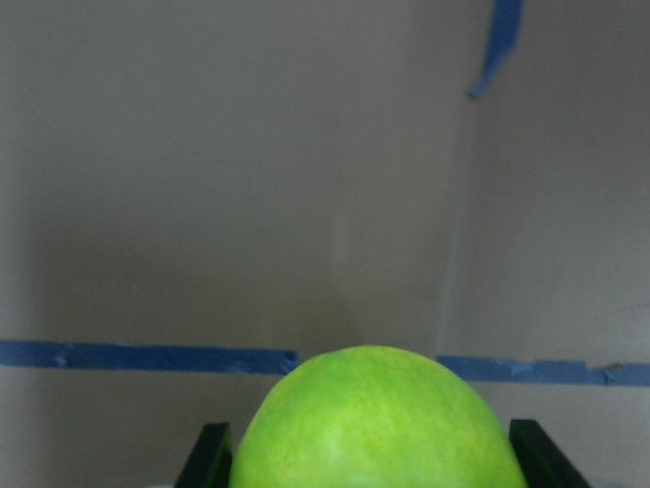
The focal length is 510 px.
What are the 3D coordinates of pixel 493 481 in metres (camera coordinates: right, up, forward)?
(0.042, -0.059, 0.125)

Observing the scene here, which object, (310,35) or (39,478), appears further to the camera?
(39,478)

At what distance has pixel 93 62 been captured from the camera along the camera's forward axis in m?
0.16

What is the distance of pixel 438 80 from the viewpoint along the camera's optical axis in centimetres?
16.9

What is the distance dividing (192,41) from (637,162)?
156 mm

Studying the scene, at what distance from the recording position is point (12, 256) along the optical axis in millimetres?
170

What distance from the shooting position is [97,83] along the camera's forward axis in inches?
6.36

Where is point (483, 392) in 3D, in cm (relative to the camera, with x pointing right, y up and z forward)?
(6.0, -5.6, 19.3)

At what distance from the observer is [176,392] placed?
184 millimetres

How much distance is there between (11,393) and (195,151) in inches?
4.27

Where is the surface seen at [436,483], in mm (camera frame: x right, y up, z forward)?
(29, -62, 132)

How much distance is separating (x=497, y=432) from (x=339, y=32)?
12.7cm

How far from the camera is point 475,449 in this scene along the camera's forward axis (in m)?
0.14

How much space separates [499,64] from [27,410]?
20.2cm

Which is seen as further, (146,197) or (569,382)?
(569,382)

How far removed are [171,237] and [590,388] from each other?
0.547 feet

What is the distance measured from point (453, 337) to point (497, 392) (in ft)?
0.10

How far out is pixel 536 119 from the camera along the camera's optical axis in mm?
174

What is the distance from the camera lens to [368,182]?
0.570 ft

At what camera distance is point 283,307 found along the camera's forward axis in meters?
0.18
